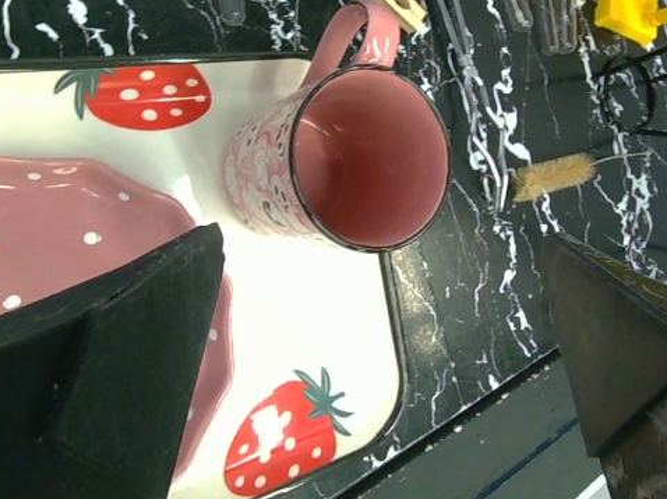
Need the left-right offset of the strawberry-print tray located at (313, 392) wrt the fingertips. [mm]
To be in line with the strawberry-print tray located at (313, 392), the fingertips should slide 49 mm to the left.

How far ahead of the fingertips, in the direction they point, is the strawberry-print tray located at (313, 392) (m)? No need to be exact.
The approach depth from the fingertips to the strawberry-print tray located at (313, 392) is about 0.04 m.

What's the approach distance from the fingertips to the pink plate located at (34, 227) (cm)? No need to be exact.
The remaining forward travel before the fingers are even with the pink plate located at (34, 227) is 7 cm.

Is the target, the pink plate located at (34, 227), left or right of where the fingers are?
For alignment with the pink plate located at (34, 227), the direction of travel is left.

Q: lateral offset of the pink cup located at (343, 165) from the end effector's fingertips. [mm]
Measured sideways from the fingers, the position of the pink cup located at (343, 165) is 30 mm to the left.

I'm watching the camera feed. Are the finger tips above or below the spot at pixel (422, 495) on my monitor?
In the photo, the finger tips are above the spot at pixel (422, 495).

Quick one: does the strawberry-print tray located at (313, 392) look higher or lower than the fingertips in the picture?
In the picture, the strawberry-print tray located at (313, 392) appears lower than the fingertips.

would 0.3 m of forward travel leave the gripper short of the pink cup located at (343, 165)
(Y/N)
N

